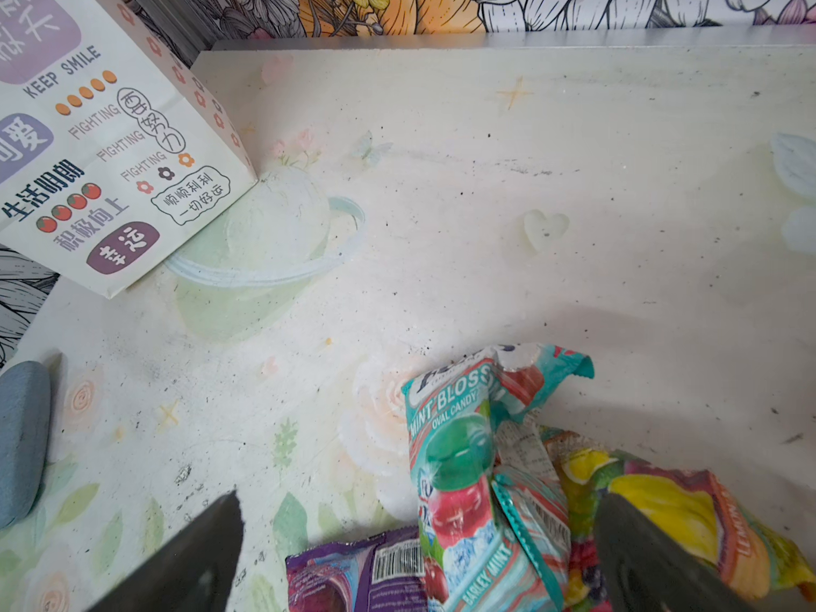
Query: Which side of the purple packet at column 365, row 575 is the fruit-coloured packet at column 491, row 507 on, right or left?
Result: right
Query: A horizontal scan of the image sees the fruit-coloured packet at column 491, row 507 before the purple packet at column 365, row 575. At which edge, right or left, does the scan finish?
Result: left
